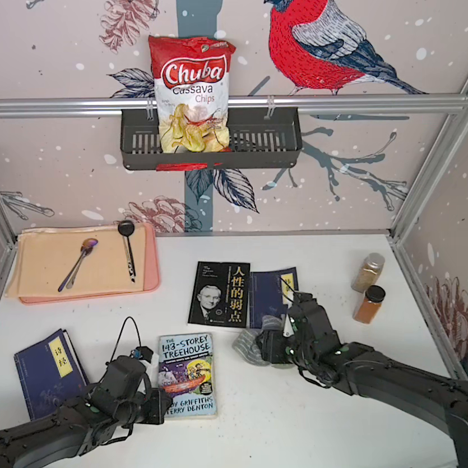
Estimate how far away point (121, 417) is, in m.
0.719
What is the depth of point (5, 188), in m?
1.154
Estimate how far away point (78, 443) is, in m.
0.598
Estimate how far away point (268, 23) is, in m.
0.856
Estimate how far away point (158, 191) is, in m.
1.187
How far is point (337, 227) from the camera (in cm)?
128.1
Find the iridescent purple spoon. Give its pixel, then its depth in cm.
(89, 243), 120.5 cm
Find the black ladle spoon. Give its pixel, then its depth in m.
(126, 228), 1.229 m
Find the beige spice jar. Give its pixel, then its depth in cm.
(367, 274), 103.9 cm
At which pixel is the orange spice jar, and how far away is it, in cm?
(366, 310), 100.3 cm
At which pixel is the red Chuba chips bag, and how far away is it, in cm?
(190, 74), 83.0 cm
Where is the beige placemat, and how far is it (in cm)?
(72, 260), 116.4 cm
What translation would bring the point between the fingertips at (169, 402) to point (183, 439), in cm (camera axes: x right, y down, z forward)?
3.0, 7.2, -1.5
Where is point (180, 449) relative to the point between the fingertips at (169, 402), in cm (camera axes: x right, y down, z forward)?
2.4, 9.4, -1.4
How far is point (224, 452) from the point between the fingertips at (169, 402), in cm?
15.1
